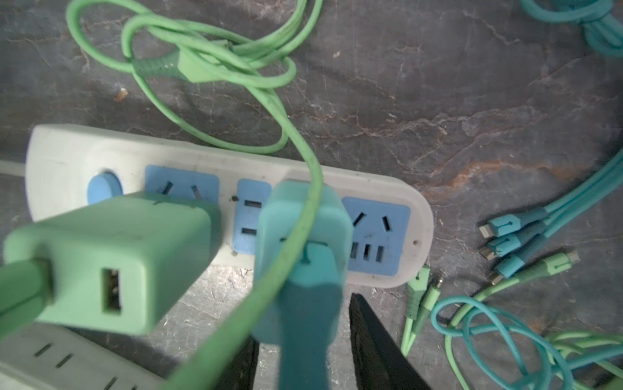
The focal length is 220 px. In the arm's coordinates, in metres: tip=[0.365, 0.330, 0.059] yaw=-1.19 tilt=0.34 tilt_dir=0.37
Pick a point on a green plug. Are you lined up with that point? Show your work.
Green plug: at (111, 257)
Going straight down, the gripper lands at: (303, 263)
Offset right in the image ≈ -0.052 m
Offset up in the image ≈ 0.037 m
Image right, in the arm's axes = (cos(yaw), sin(yaw)) = (cos(-1.19), sin(-1.19)) = (0.372, -0.928)
Image up, in the arm's axes = (-sin(yaw), cos(yaw)) = (0.928, 0.372)
Move = offset right × image right + offset up × image up = -0.052 × (0.372, -0.928) + 0.037 × (0.928, 0.372) = (0.015, 0.062) m
Target = tip + move = (0.365, 0.330) + (0.015, 0.062) = (0.380, 0.392) m
Length of the move = √(0.015² + 0.062²) = 0.064 m
Lined up (within 0.02 m)? 0.064 ≥ 0.02, so no
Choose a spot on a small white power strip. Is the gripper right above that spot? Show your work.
Small white power strip: at (67, 152)
Going straight down, the gripper lands at: (303, 263)
Offset right in the image ≈ -0.104 m
Offset up in the image ≈ 0.064 m
Image right, in the arm's axes = (cos(yaw), sin(yaw)) = (cos(-1.19), sin(-1.19)) = (0.372, -0.928)
Image up, in the arm's axes = (-sin(yaw), cos(yaw)) = (0.928, 0.372)
Move = offset right × image right + offset up × image up = -0.104 × (0.372, -0.928) + 0.064 × (0.928, 0.372) = (0.021, 0.120) m
Target = tip + move = (0.365, 0.330) + (0.021, 0.120) = (0.386, 0.450) m
Length of the move = √(0.021² + 0.120²) = 0.122 m
Lined up (within 0.02 m)? 0.122 ≥ 0.02, so no
